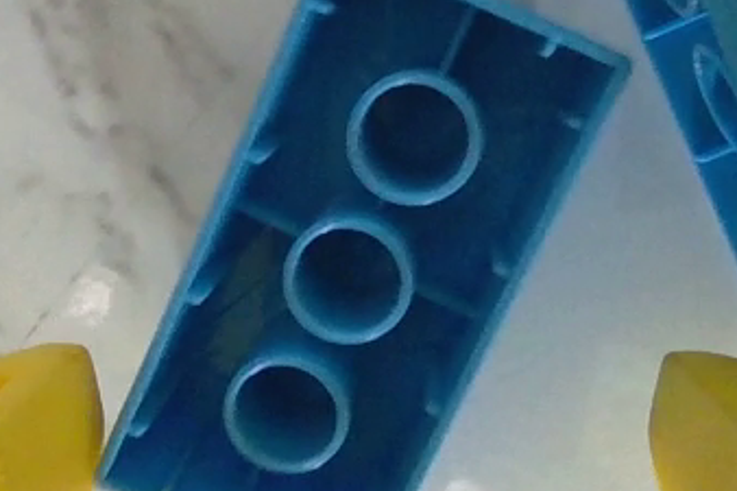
Input: To center the upturned blue lego at (371, 265) on the gripper's axis, what sideways and vertical motion is required (cm)?
Output: left by 0.1 centimetres; up by 1.4 centimetres
Input: Forward distance along the gripper's axis, fingertips to the upturned blue lego at (371, 265) (cm)?
Output: 0.5 centimetres
